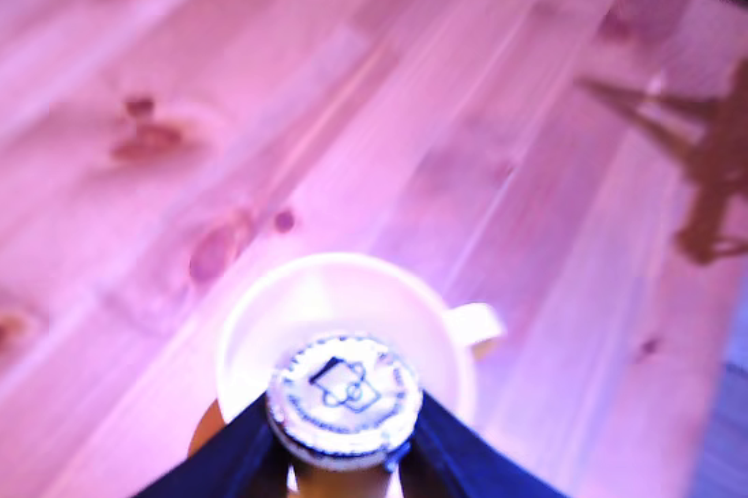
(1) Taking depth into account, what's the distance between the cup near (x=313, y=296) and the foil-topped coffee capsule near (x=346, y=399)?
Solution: Between the cup near (x=313, y=296) and the foil-topped coffee capsule near (x=346, y=399), the distance is 0.132 m.
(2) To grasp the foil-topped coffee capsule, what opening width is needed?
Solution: A gripper closing on the foil-topped coffee capsule needs an opening of about 0.024 m.
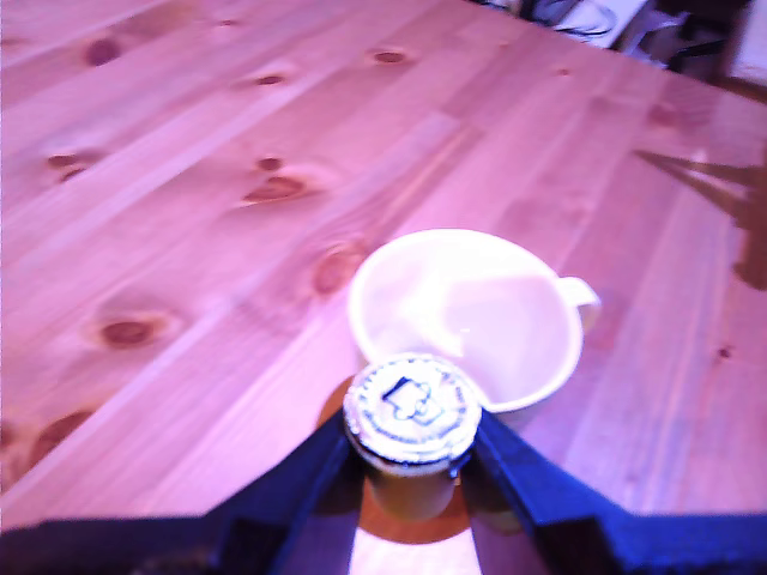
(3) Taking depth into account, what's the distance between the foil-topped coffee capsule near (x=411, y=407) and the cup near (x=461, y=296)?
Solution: Between the foil-topped coffee capsule near (x=411, y=407) and the cup near (x=461, y=296), the distance is 0.145 m.
